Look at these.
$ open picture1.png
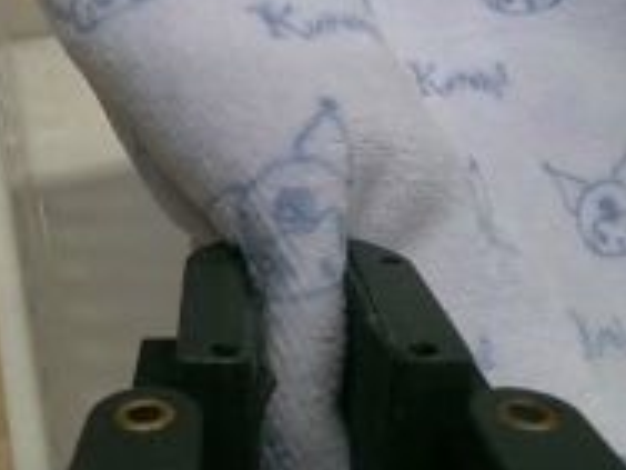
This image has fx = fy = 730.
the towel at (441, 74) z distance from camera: 0.164 metres
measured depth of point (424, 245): 0.121 metres
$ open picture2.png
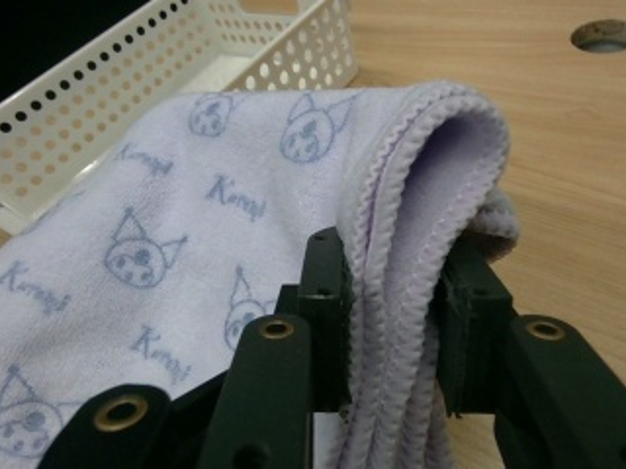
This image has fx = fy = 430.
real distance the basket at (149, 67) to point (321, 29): 0.205 metres
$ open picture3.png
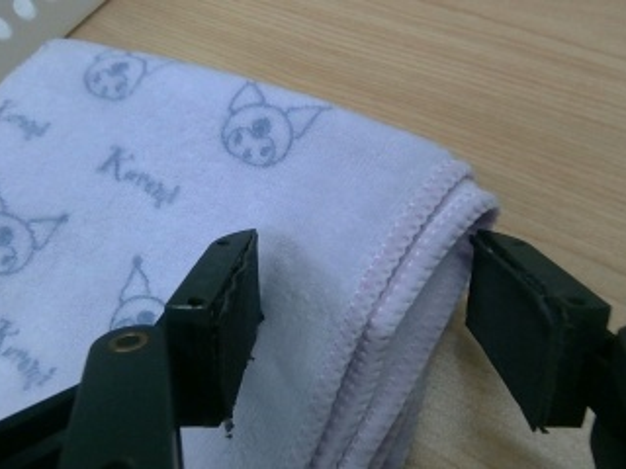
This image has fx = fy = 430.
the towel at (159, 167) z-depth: 0.121 metres
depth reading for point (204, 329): 0.063 metres
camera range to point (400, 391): 0.091 metres
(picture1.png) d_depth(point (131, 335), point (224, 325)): 0.135 metres
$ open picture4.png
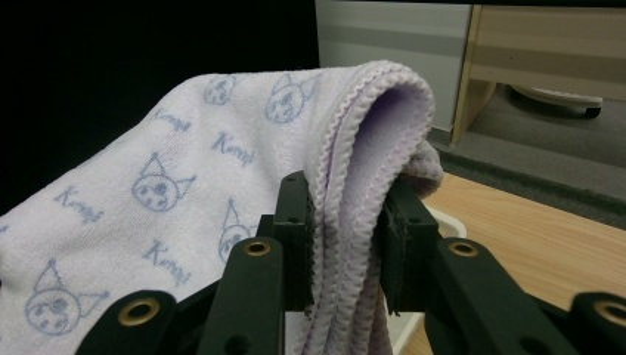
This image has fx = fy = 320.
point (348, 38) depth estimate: 1.417 metres
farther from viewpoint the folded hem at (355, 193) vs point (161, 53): Point (161, 53)
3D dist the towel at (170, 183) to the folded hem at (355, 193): 0.091 metres
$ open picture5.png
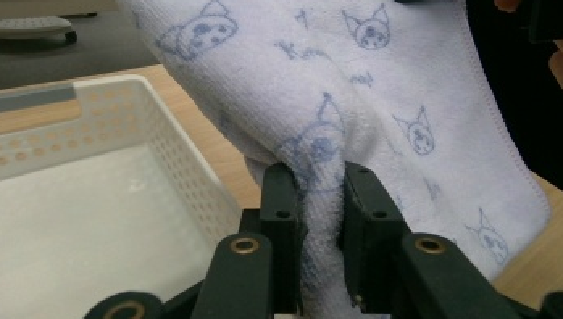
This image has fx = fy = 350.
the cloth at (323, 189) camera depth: 0.093 metres
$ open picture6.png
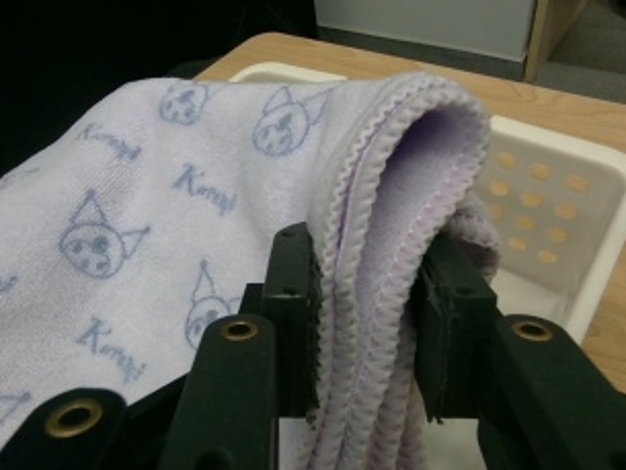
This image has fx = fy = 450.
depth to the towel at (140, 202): 0.136 metres
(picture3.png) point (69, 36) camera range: 0.222 metres
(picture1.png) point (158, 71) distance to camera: 0.094 metres
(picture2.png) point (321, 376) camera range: 0.076 metres
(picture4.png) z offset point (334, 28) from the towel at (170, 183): 1.282 metres
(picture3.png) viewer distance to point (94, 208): 0.121 metres
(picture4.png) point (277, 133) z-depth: 0.129 metres
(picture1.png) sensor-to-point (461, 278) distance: 0.122 metres
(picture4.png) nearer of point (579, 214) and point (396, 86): Point (396, 86)
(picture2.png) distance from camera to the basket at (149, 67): 0.436 metres
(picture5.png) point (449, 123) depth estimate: 0.185 metres
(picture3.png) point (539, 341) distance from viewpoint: 0.069 metres
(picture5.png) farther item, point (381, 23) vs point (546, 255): Point (546, 255)
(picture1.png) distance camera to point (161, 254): 0.237 metres
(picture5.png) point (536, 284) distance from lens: 0.334 metres
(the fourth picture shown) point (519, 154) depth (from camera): 1.320 metres
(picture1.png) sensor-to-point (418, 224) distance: 0.120 metres
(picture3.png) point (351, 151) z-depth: 0.103 metres
